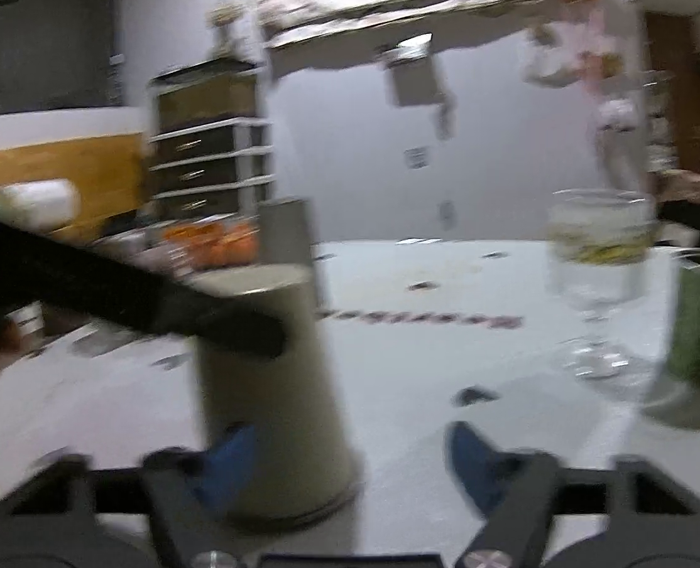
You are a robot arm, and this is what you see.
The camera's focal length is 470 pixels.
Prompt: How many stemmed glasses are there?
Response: One

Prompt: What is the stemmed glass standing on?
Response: The white table

Prompt: Pixel (590, 440) vs the white table seen at (470, 381), which is nearer the lens?
Response: pixel (590, 440)

Prompt: Determine the distance from the white table seen at (470, 381) to pixel (175, 361). Measure in centimeters. Roughly is fine.
Response: 24

Prompt: Which one's nearer, pixel (440, 70) or pixel (175, 361)?
Response: pixel (175, 361)

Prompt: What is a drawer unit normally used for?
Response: It is used for storing things.

Prompt: Is the camera more than 200 cm away from pixel (70, 34)?
Response: no

